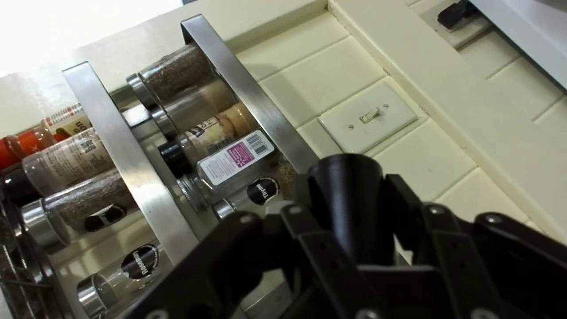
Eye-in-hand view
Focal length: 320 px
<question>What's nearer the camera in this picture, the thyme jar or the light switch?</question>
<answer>the thyme jar</answer>
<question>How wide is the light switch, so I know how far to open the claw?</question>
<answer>7.1 cm</answer>
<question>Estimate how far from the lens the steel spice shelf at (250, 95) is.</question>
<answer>31.1 cm</answer>
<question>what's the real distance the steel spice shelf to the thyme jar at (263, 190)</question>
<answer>9.2 cm</answer>
